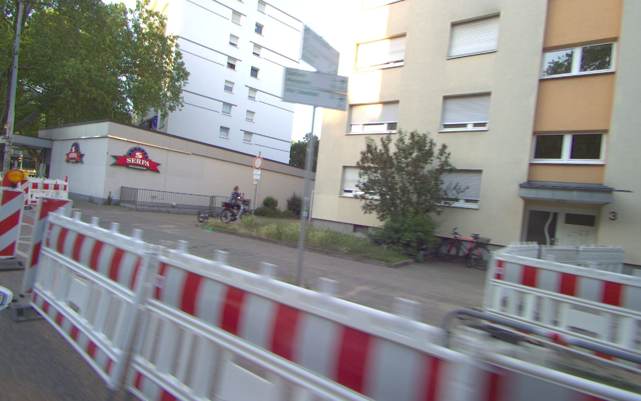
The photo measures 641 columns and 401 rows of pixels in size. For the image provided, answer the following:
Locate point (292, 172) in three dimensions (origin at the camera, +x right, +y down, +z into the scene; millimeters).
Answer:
(-2609, -3212, 29765)

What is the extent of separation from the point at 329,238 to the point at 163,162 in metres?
14.3

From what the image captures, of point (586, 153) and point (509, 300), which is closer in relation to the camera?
point (509, 300)

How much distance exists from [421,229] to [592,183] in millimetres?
5512

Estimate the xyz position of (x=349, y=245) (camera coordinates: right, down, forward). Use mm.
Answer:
(900, 1143, 10842)

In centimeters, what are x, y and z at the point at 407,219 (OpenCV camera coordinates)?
(289, 33, 1111)

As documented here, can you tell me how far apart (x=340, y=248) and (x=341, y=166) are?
599cm

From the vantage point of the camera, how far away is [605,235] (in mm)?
9935

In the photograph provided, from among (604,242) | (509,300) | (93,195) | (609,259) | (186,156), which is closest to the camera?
(509,300)

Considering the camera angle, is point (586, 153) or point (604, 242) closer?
point (604, 242)

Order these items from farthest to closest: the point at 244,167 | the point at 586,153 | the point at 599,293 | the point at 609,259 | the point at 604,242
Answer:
the point at 244,167, the point at 586,153, the point at 604,242, the point at 609,259, the point at 599,293

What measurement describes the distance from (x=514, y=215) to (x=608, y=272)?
2889 millimetres

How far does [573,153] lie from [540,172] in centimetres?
328

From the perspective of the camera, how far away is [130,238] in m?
9.09

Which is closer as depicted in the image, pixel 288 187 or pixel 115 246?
pixel 115 246

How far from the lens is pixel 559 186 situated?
10817 mm

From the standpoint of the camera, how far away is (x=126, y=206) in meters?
18.3

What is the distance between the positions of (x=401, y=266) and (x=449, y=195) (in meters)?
4.69

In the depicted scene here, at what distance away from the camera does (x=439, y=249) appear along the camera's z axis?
10.9 metres

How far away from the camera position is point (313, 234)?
10917mm

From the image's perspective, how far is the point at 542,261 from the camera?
7.77m

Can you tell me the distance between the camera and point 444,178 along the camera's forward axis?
12.8 meters

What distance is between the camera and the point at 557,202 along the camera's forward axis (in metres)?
10.9
